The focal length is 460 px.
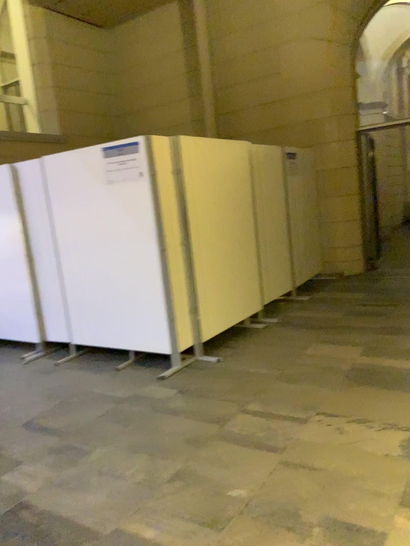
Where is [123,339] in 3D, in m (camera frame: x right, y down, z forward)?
(-0.71, 0.64, 4.02)

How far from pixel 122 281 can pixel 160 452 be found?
5.56 feet

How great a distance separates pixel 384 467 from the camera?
2.19 meters

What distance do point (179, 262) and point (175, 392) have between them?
3.69ft

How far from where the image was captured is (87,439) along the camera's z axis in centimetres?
279

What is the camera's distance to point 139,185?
362cm

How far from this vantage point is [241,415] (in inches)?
113

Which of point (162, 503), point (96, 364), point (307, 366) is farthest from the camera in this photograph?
point (96, 364)

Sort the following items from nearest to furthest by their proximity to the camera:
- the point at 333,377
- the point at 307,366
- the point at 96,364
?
the point at 333,377
the point at 307,366
the point at 96,364

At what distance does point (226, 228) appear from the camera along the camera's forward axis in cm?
451

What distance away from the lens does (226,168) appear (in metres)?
4.51

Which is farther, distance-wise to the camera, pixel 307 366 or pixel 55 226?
pixel 55 226

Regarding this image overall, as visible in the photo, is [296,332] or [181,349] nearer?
[181,349]

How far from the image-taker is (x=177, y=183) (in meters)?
3.90

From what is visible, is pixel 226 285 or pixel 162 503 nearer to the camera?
pixel 162 503

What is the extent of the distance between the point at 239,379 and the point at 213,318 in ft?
3.13

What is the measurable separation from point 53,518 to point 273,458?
1.10 metres

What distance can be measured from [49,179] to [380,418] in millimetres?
3307

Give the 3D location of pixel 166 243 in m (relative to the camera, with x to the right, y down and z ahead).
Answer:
(-0.31, -0.20, 3.83)

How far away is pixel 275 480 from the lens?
2188mm

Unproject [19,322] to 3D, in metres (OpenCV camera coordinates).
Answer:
(-1.91, 0.57, 4.70)

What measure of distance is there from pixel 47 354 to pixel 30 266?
34.8 inches

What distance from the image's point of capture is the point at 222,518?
1973mm
